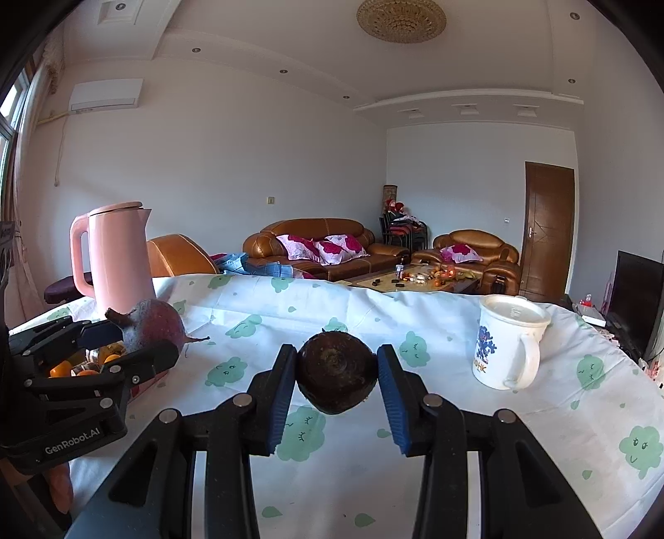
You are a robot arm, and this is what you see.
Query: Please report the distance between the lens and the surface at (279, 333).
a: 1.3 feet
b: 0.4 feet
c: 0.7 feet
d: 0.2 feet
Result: a
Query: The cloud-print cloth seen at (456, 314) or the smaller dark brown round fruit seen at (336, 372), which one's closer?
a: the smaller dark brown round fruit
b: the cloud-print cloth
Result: a
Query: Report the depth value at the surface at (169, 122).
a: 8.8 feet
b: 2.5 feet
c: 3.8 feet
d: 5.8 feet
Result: d
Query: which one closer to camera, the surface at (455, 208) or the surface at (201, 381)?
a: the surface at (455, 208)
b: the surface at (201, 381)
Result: b
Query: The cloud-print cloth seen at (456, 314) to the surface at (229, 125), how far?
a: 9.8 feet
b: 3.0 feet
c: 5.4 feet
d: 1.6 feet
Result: a
